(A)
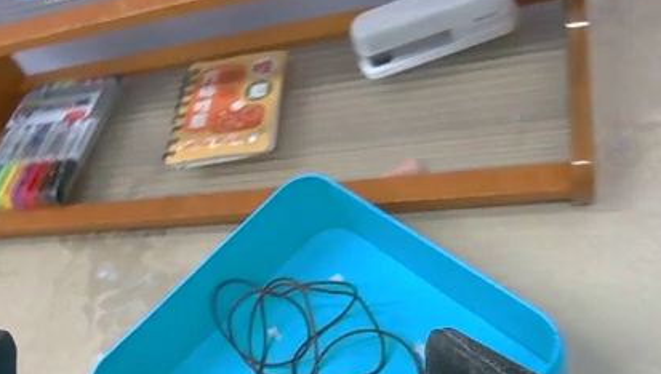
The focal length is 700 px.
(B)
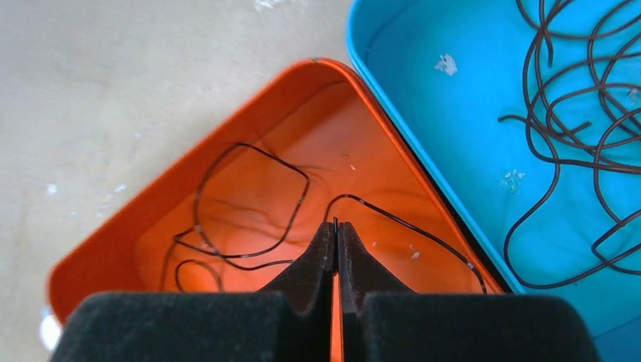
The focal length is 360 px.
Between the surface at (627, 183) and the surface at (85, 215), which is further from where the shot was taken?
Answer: surface at (85, 215)
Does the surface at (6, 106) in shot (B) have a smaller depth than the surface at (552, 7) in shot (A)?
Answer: yes
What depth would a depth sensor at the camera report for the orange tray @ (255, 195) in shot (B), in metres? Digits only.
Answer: 0.206
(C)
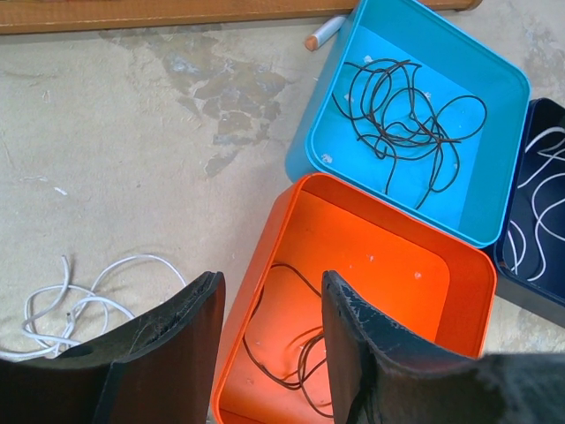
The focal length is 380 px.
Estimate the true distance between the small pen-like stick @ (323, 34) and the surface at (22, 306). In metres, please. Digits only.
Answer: 0.328
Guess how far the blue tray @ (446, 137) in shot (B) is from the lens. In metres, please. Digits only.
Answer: 0.176
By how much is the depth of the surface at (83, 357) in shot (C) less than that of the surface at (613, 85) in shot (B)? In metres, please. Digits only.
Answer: 0.074
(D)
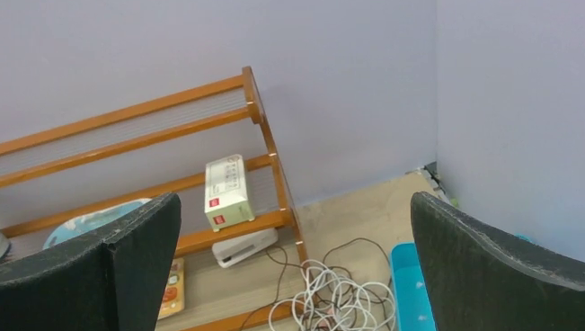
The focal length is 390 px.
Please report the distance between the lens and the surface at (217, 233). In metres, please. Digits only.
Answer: 0.494
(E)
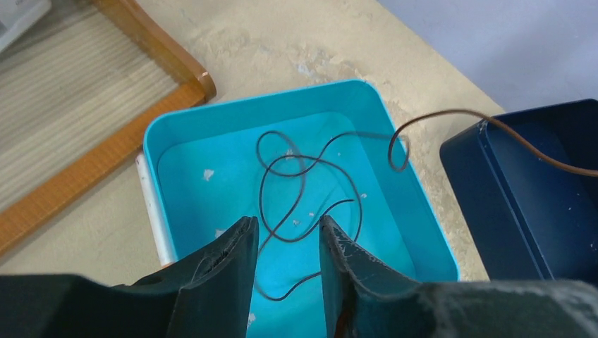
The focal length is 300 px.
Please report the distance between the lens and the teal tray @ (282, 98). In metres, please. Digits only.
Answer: 0.237
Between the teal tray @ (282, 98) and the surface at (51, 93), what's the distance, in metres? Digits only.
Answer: 0.184
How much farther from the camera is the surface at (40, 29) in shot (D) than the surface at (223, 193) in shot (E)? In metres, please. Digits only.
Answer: 0.236
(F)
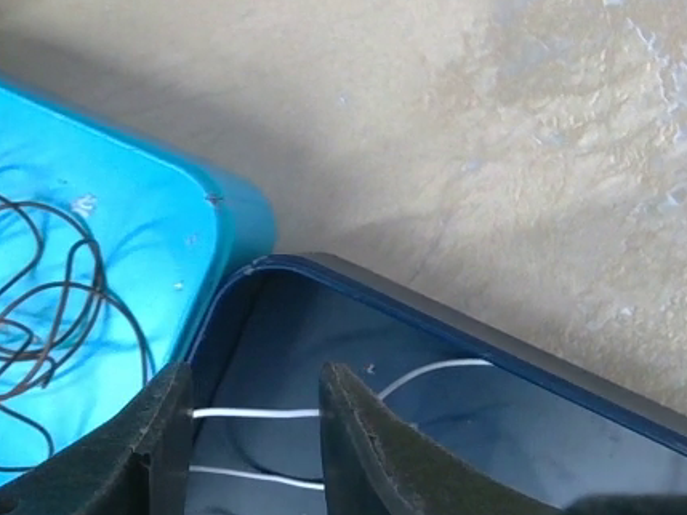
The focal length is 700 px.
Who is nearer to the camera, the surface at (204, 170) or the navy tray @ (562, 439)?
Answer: surface at (204, 170)
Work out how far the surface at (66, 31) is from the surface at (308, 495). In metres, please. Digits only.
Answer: 0.195
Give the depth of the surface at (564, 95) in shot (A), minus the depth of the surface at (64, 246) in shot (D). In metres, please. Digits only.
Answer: 0.377
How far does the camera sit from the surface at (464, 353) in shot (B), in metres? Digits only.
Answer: 0.030
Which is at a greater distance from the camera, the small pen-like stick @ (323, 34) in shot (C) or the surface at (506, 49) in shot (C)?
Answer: surface at (506, 49) in shot (C)
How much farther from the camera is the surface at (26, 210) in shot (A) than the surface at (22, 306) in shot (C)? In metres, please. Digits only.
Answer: 0.262
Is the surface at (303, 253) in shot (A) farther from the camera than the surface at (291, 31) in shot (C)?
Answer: yes
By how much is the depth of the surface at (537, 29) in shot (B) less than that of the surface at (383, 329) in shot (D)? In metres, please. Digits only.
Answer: 0.352
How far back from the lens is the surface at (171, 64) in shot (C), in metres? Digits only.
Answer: 0.319
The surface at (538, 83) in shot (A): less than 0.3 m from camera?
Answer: no
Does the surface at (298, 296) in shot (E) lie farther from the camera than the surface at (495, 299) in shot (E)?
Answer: yes
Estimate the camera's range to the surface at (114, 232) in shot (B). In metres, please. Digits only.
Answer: 0.185
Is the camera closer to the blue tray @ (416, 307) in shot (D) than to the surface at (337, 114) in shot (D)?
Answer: yes
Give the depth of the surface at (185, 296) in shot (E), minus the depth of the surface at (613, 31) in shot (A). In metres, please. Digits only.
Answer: -0.439
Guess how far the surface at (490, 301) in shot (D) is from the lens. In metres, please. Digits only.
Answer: 0.089
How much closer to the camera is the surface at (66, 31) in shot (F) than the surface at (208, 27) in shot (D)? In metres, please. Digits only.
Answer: 0.262
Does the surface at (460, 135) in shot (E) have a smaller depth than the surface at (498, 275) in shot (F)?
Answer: no
